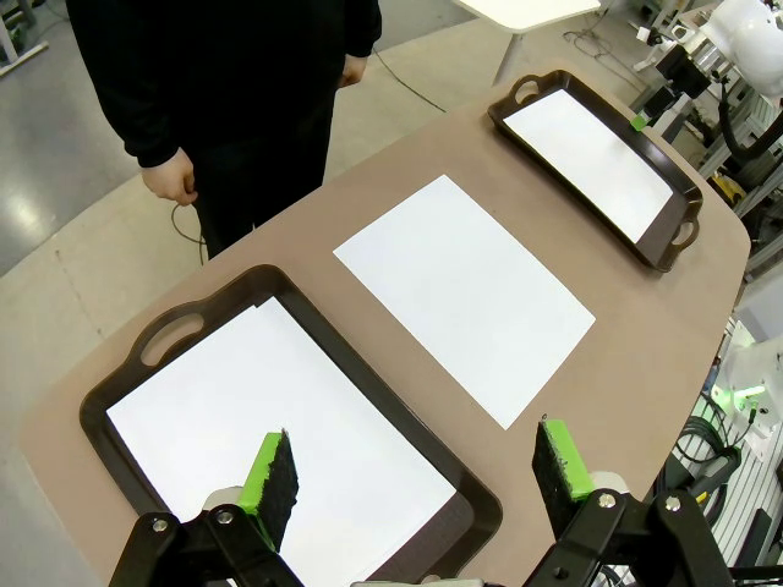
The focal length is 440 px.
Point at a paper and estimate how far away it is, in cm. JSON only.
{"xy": [496, 318], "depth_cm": 54.1}
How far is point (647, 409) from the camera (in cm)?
53.5
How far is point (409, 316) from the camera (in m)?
0.520
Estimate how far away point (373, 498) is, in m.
0.432
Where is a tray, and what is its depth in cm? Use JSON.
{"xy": [658, 247], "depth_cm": 64.2}
